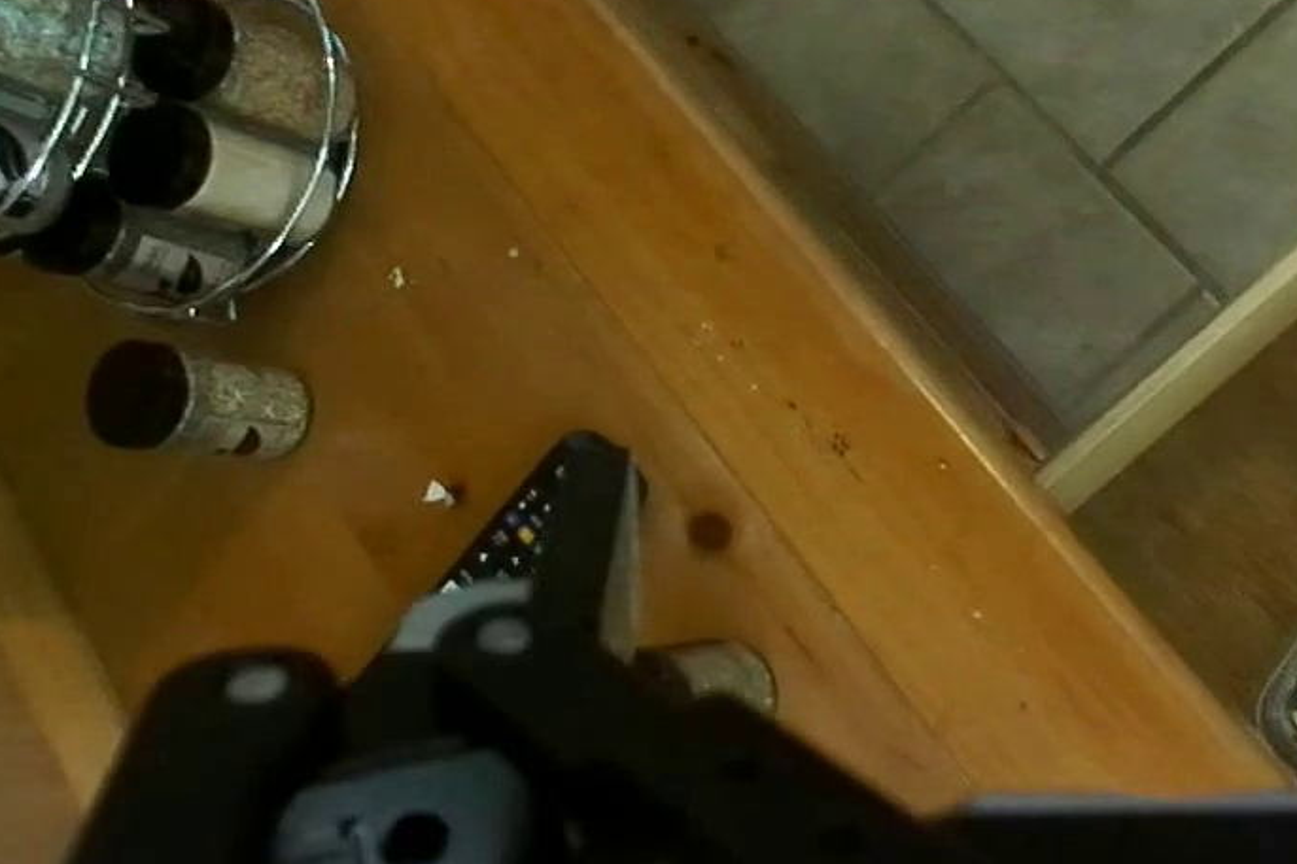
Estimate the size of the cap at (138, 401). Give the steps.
Real size: about 4.3 cm
Endpoints: (138, 341), (138, 449)
Size in the image = 449 - 341 = 108 px
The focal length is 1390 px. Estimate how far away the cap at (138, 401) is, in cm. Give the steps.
Distance from the camera = focal length * real size / size in the image = 1390 * 4.3 / 108 = 55.3 cm
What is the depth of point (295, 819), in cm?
10.0
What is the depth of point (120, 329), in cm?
68.4
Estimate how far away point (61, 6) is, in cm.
49.2
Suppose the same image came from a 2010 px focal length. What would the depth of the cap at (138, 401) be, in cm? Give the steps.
Distance from the camera = focal length * real size / size in the image = 2010 * 4.3 / 108 = 80.0 cm
